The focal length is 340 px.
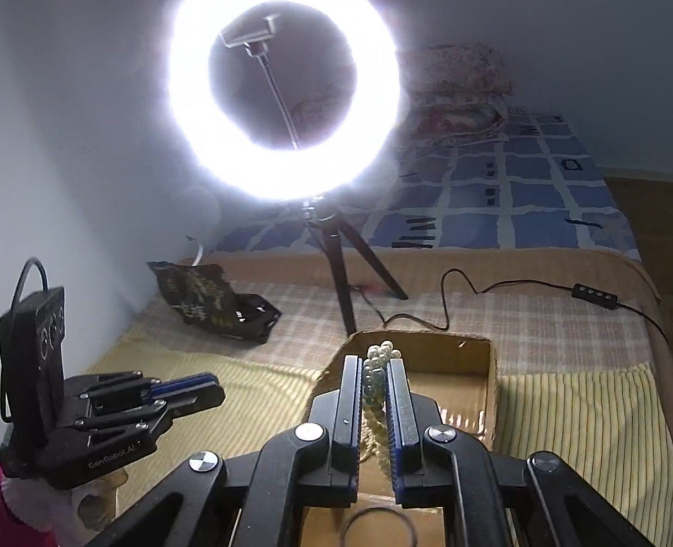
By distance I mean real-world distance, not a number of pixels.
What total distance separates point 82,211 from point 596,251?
1003 mm

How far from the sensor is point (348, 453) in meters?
0.065

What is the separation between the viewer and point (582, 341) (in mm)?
333

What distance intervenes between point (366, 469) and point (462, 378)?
148mm

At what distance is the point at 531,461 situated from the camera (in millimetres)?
54

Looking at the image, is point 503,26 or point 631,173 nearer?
point 503,26

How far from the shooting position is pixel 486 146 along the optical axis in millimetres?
956

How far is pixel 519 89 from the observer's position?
1.168 metres

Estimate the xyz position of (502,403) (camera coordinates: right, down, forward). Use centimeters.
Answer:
(17.6, 14.0, 31.4)

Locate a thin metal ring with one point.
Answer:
(377, 540)

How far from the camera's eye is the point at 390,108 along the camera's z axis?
0.293 m

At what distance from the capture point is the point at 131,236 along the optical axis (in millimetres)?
701

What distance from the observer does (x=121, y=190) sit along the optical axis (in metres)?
0.664

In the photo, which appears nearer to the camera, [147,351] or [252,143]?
[252,143]

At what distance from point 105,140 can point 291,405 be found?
2.284ft

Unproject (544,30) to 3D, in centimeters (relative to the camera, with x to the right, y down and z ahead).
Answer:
(83.9, -103.2, 94.8)

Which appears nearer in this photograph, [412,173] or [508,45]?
[412,173]

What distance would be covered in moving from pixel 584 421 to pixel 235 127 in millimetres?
509
